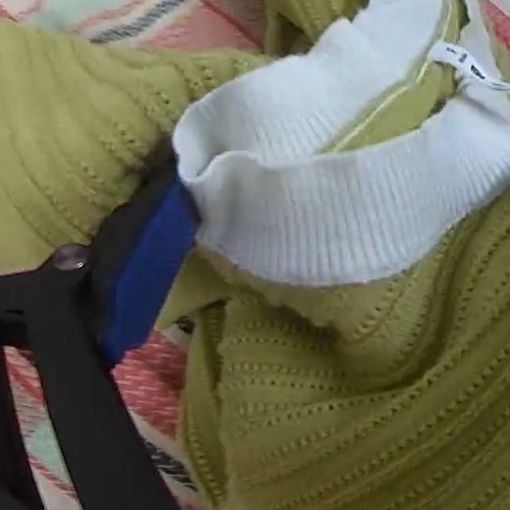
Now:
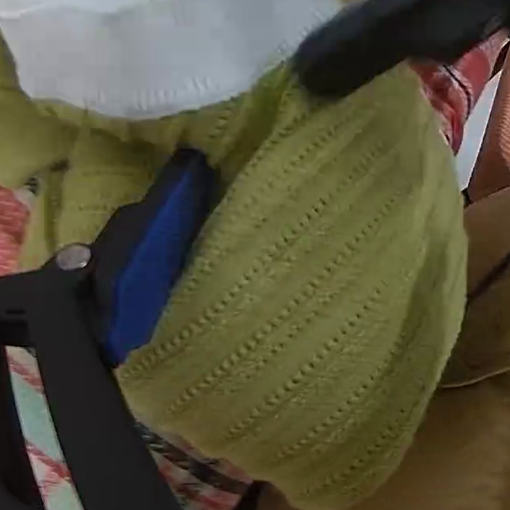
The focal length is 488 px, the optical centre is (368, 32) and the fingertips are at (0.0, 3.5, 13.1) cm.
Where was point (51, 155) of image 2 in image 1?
[203, 298]
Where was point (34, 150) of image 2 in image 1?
[189, 297]
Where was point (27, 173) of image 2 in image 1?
[177, 312]
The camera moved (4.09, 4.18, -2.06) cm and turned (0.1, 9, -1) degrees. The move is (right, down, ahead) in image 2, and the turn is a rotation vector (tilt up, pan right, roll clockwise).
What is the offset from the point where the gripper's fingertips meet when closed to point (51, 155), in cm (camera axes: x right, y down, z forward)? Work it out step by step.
In image 1: (203, 298)
Lens distortion: too large to triangulate
Depth by eye ≈ 14.6 cm
Right of the camera ≈ -11.6 cm
Down from the camera ≈ 4.5 cm
Offset = (right, down, depth) - fingertips = (-11.6, 4.5, 14.6) - (0.0, 3.5, 13.1) = (-11.6, 1.0, 1.5) cm
Between the fingers? no
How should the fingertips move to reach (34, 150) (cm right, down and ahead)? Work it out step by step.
In image 1: (189, 297)
Lens distortion: too large to triangulate
Depth by eye ≈ 14.2 cm
Right of the camera ≈ -12.1 cm
Down from the camera ≈ 4.2 cm
Offset = (right, down, depth) - fingertips = (-12.1, 4.2, 14.2) - (0.0, 3.5, 13.1) = (-12.1, 0.7, 1.1) cm
Between the fingers? no
